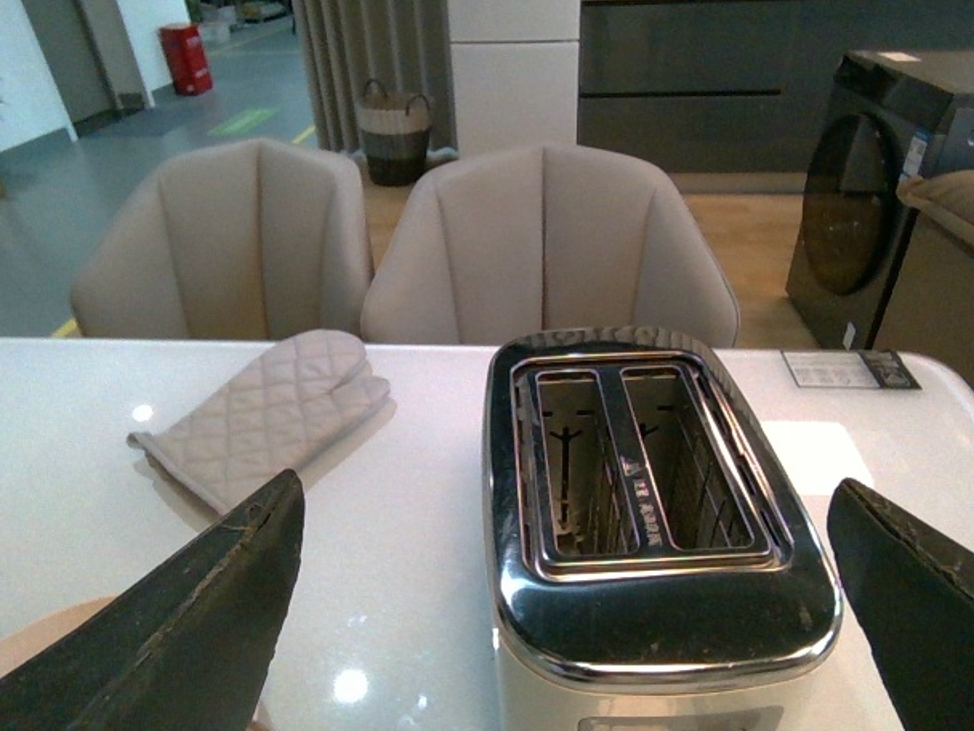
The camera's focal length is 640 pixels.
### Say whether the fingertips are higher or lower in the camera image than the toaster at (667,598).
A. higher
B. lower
A

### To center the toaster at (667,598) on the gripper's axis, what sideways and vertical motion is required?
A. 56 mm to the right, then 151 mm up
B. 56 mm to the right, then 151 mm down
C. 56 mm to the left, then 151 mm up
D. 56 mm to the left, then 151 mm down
B

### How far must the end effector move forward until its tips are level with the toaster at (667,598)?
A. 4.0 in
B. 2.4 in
A

